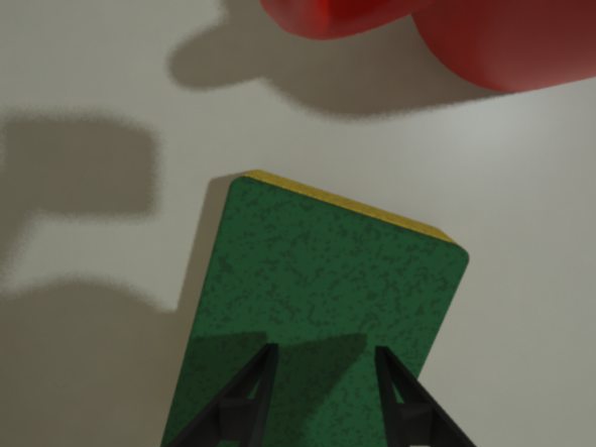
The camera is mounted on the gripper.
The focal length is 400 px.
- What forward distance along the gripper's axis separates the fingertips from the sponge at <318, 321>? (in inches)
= 0.4
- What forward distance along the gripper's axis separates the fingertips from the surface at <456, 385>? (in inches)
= 1.4
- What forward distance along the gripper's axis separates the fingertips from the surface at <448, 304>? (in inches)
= 0.4
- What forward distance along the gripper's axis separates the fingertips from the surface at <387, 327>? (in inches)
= 0.4
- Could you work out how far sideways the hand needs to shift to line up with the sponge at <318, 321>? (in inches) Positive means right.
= -0.1
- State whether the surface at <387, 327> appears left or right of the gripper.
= right
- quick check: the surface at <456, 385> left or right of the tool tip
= right
